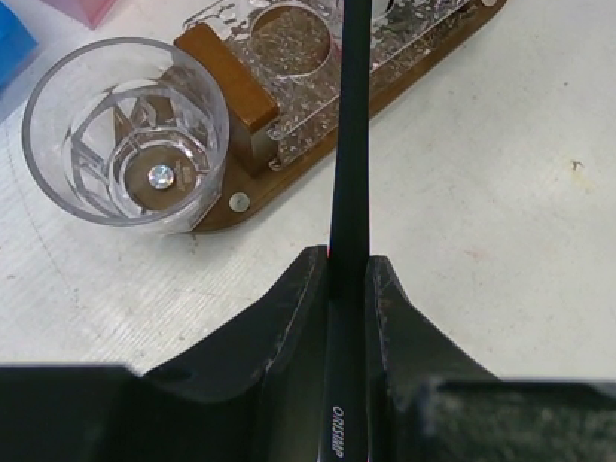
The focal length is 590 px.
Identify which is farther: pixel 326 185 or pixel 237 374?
pixel 326 185

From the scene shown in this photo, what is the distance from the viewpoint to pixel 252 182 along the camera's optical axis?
1.115 ft

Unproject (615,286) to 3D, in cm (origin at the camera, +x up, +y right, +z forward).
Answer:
(-3.8, 20.7, 37.8)

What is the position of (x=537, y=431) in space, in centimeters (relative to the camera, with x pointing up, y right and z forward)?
(-1.1, 1.3, 3.1)

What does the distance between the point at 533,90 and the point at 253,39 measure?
0.716 feet

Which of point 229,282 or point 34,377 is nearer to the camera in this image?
point 34,377

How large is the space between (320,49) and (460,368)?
24.0 centimetres

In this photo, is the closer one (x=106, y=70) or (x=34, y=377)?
(x=34, y=377)

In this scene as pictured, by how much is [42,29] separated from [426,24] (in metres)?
0.243

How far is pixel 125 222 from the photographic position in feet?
0.809

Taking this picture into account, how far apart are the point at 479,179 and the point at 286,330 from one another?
0.315 m

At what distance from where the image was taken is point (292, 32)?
29.0cm

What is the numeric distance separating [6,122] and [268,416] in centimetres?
35.4

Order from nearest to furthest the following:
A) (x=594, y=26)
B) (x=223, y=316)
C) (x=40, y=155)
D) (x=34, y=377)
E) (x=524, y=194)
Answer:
1. (x=34, y=377)
2. (x=40, y=155)
3. (x=223, y=316)
4. (x=524, y=194)
5. (x=594, y=26)

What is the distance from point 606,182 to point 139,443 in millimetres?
415

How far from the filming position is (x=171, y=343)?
1.153 ft

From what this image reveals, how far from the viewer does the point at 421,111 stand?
38.8 centimetres

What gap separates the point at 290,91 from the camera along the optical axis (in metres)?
0.282

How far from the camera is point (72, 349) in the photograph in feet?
1.137

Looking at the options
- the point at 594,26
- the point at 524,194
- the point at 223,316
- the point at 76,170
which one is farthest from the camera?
the point at 594,26

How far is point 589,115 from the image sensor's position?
39.8cm

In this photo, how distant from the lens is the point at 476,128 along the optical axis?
38.9cm

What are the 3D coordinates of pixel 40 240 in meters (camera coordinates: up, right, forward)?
(-0.005, -0.154, 0.355)
